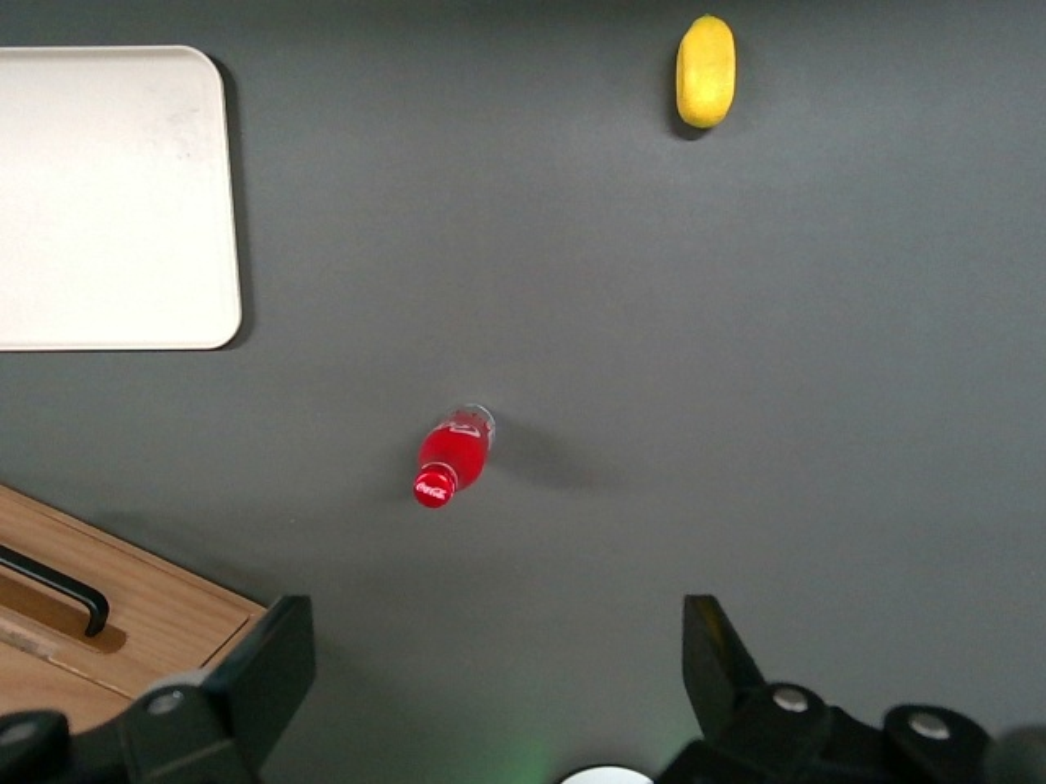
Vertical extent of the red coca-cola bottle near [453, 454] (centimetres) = 18.1
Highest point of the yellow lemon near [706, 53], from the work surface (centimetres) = 7.3
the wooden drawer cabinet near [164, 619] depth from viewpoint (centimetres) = 57.4
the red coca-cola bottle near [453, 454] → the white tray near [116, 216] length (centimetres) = 40.9
